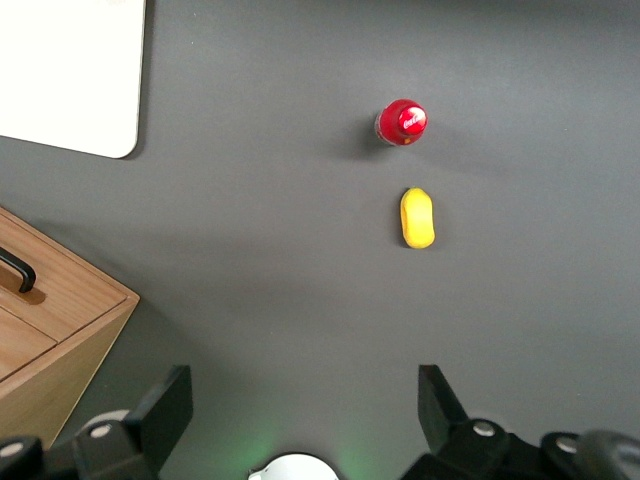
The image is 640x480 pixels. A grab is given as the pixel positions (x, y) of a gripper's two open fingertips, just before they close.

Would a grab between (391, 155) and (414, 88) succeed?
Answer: Yes

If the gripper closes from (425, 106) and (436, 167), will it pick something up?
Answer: No

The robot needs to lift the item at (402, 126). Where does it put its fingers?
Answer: [[394, 93], [408, 154]]

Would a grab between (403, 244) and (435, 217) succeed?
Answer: Yes

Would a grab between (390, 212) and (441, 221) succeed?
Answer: Yes

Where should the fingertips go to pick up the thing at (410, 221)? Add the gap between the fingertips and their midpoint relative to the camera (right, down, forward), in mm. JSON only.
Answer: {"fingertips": [[394, 219], [435, 214]], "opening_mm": 58, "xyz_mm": [126, -33, 537]}

